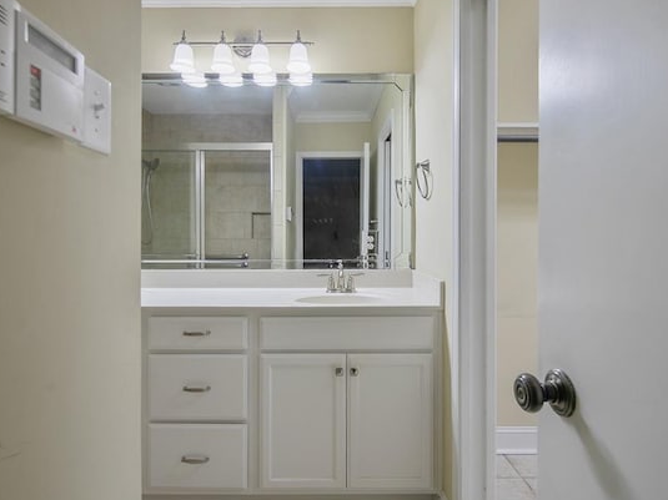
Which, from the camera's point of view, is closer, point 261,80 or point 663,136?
point 663,136

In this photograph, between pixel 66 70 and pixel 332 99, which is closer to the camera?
pixel 66 70

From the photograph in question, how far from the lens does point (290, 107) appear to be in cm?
249

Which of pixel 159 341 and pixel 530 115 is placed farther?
pixel 530 115

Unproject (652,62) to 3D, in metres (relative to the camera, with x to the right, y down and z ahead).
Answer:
(0.33, -0.19, 0.47)

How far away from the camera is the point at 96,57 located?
72 centimetres

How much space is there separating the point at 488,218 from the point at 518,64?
117cm

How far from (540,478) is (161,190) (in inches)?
87.9

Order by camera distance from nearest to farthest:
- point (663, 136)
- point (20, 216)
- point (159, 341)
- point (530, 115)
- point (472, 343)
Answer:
point (663, 136) < point (20, 216) < point (472, 343) < point (159, 341) < point (530, 115)

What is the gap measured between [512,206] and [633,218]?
202 centimetres

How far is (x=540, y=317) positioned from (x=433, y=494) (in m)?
1.46

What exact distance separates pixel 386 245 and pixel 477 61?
1151 mm

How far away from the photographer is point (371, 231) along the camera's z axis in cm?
248

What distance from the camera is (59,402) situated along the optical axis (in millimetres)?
618

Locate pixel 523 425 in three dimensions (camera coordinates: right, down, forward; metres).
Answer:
(1.01, 0.94, 2.43)

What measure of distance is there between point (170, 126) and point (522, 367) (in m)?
2.27

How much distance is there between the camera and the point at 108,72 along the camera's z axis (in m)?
0.76

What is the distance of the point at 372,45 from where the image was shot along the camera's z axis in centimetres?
245

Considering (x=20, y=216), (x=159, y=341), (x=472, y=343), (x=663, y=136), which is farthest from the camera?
(x=159, y=341)

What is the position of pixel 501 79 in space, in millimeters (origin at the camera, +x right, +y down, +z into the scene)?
(824, -841, 2256)

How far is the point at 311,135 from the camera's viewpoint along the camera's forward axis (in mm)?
2491

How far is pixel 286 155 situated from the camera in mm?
2490

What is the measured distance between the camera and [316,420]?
182cm
